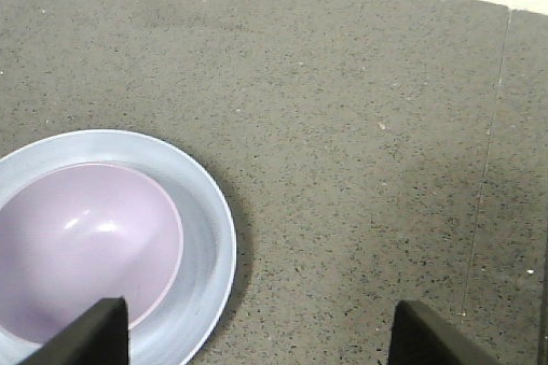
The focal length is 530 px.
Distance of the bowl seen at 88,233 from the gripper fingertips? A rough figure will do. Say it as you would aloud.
Twelve inches
